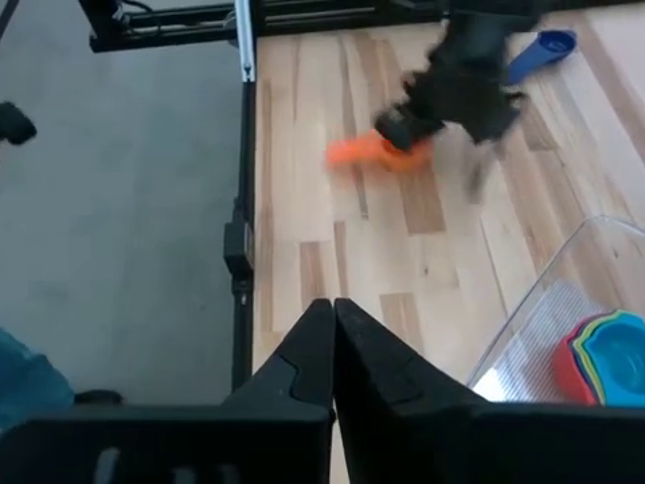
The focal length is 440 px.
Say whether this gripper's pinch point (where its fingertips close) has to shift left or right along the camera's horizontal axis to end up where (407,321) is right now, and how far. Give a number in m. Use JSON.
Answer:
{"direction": "right", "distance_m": 0.089}

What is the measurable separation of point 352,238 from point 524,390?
0.786ft

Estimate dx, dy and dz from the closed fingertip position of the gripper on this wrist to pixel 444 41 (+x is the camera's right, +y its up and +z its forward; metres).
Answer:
(0.115, 0.214, 0.322)

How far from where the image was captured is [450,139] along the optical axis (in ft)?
2.001

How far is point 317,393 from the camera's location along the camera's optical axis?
6.2cm

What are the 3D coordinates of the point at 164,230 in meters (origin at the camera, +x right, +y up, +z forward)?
(-0.567, 0.041, 1.519)

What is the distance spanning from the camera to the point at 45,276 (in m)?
1.433

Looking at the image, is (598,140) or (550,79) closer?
(598,140)

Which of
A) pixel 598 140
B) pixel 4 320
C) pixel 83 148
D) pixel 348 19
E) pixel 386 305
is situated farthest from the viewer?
pixel 83 148

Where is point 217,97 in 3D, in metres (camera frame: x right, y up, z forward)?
(-0.458, 0.624, 1.854)

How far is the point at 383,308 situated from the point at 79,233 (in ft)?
4.623

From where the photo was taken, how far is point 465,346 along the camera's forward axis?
18.33 inches

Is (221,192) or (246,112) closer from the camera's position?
(246,112)

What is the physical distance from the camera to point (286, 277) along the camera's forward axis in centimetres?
50.8

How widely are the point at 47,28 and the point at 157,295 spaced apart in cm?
173.8

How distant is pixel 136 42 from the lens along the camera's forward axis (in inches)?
28.16

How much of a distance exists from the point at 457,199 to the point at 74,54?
2205 mm

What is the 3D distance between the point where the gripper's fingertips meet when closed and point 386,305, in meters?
0.389

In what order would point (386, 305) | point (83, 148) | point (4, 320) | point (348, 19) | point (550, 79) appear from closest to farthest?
point (386, 305), point (550, 79), point (348, 19), point (4, 320), point (83, 148)

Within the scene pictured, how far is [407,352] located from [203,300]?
1.380m

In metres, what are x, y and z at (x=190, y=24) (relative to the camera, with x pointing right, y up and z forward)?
(-0.230, 0.376, 0.738)

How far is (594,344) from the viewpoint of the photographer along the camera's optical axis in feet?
1.316

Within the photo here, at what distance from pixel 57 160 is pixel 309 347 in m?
1.981

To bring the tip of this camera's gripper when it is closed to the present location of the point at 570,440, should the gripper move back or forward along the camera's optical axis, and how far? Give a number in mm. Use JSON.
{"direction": "back", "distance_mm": 74}

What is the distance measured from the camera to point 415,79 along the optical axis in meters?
0.470

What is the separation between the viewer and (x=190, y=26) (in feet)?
2.411

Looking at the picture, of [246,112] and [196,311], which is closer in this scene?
[246,112]
